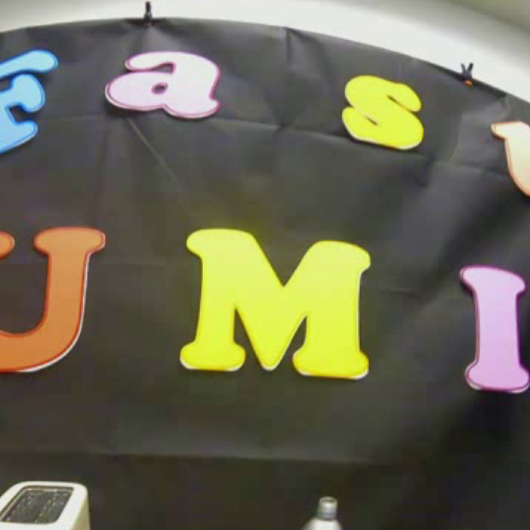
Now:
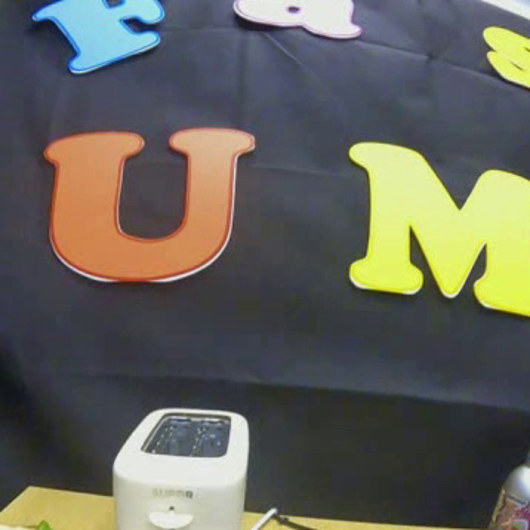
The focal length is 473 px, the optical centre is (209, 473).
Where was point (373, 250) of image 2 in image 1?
[201, 334]
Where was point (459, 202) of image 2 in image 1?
[284, 278]
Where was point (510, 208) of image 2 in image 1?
[334, 277]
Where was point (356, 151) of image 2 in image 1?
[192, 240]
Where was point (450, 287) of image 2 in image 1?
[270, 361]
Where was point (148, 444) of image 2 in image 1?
[5, 513]
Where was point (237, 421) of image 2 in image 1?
[78, 491]
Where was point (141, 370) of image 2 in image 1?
[11, 446]
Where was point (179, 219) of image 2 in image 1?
[40, 316]
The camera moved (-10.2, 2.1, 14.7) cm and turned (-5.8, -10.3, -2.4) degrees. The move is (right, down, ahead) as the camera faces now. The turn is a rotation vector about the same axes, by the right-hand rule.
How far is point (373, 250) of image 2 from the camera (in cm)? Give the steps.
In image 1: (201, 334)
Lens distortion: too large to triangulate
Depth ≈ 59.4 cm
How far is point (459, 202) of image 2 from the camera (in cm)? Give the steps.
In image 1: (284, 278)
Lens distortion: too large to triangulate
Depth ≈ 54.9 cm
